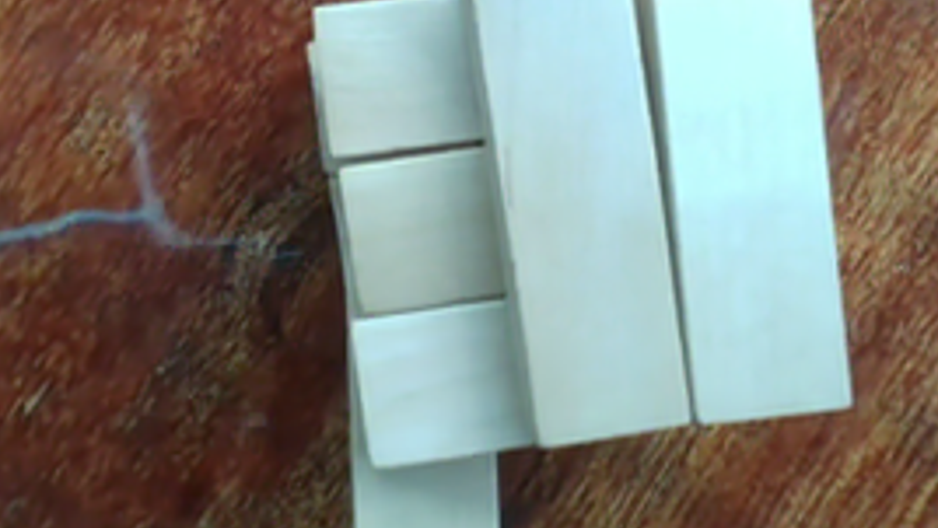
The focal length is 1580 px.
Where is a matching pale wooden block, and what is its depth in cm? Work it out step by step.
Position in the image: (729, 33)
Endpoints: (665, 187), (828, 169)
Span in pixels = √((828 − 665)² + (187 − 169)²) = 164 px
Actual span ≈ 2.6 cm
Depth = focal length × actual span / span in pixels = 1580 × 2.6 / 164 = 25.0 cm
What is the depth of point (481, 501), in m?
0.27
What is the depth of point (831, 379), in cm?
24.8
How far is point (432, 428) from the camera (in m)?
0.26
